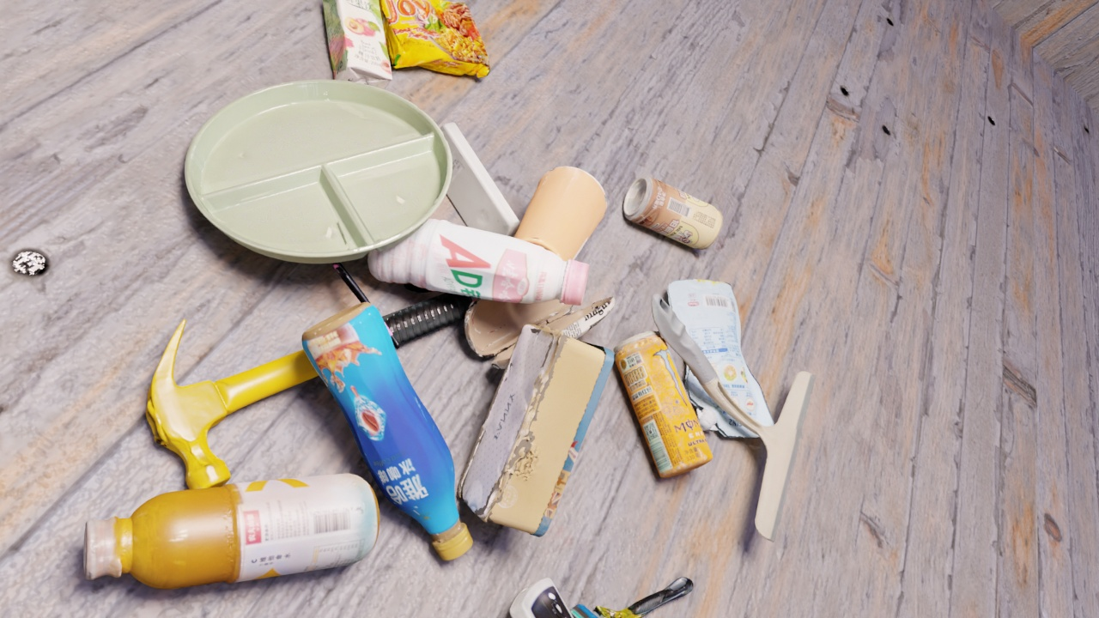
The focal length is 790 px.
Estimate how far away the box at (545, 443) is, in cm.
67.3
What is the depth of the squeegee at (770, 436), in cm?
84.8
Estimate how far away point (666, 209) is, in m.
0.95
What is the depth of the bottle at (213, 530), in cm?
55.4
